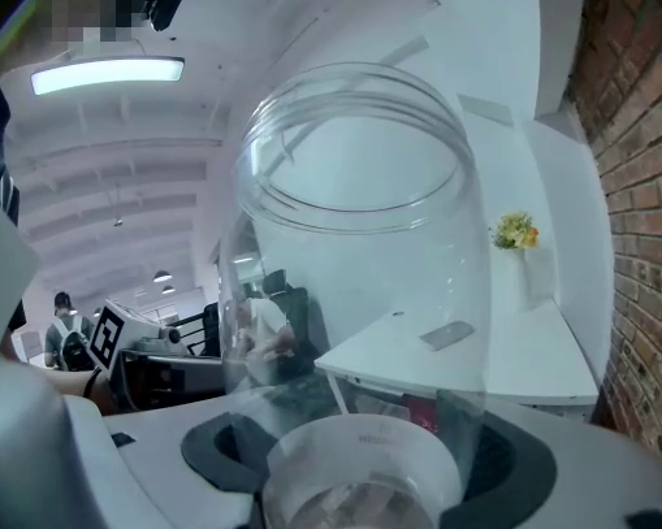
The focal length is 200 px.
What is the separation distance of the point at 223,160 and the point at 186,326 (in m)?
2.493

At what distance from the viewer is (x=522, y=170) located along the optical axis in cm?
51.3

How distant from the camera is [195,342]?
2.439m

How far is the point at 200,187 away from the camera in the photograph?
3.497 m

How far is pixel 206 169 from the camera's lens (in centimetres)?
317.0

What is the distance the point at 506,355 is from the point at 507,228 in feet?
1.389

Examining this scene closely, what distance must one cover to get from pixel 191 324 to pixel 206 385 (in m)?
3.340

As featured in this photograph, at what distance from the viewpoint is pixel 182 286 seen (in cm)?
372.6

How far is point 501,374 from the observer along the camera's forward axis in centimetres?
28.5

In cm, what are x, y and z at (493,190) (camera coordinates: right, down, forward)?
(63.7, -32.1, 61.4)

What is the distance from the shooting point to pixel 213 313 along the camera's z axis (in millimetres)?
2516

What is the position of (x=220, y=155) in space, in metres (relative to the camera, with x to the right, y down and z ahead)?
(-1.655, -1.616, 2.640)

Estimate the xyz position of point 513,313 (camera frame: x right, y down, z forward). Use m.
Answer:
(0.645, 0.164, 0.507)

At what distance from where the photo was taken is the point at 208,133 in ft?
7.360

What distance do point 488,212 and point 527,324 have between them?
18.45 inches

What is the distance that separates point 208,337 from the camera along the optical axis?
2.448 metres
